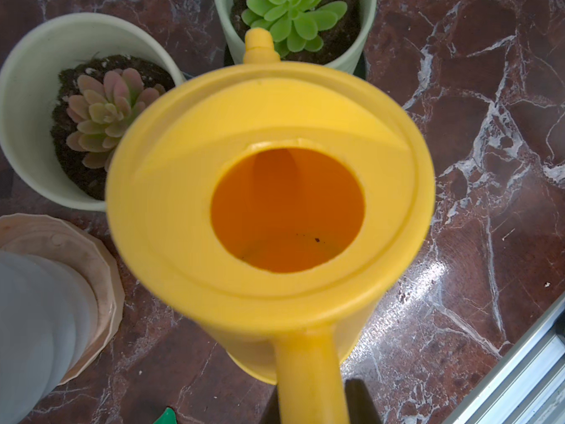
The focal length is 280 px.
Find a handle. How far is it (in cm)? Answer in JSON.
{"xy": [314, 414], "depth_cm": 5.5}
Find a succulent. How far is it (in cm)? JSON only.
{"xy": [281, 10], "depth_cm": 18.1}
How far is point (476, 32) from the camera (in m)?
0.287
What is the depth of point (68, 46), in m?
0.167
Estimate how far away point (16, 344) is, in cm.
15.6
